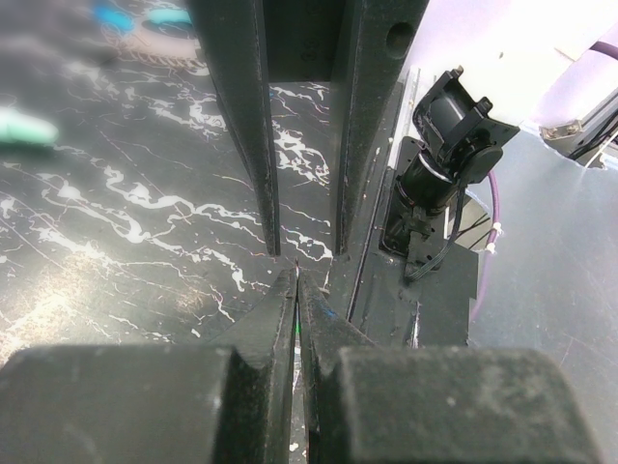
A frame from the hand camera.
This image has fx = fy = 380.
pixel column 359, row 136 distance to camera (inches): 4.9
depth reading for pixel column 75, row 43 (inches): 18.3
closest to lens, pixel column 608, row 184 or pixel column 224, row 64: pixel column 224, row 64
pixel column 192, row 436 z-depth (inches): 1.2
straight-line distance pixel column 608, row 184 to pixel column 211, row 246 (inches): 24.9
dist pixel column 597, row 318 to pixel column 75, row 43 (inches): 27.8
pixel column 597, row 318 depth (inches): 16.9
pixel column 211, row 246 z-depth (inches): 14.0
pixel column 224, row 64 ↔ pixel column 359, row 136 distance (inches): 1.9
